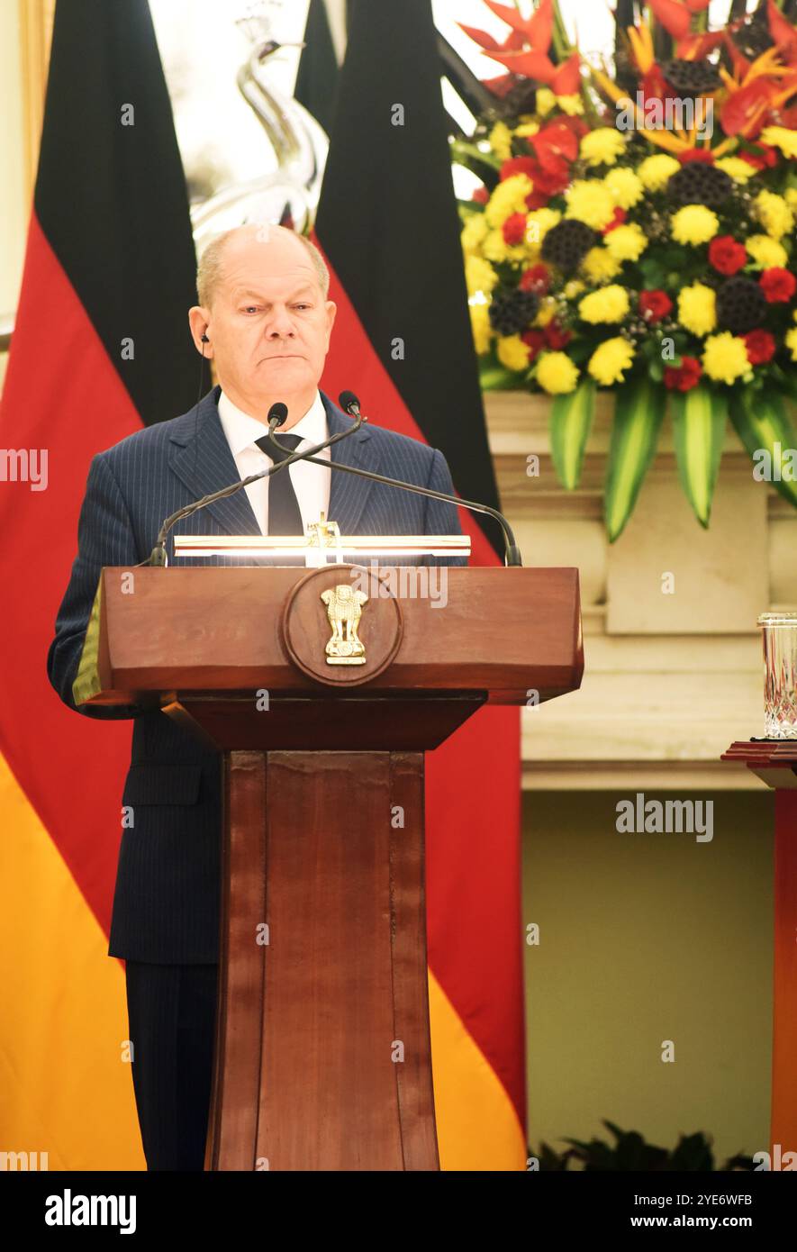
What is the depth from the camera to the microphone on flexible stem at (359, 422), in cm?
332.6
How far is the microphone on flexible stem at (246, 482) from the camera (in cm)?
315.4
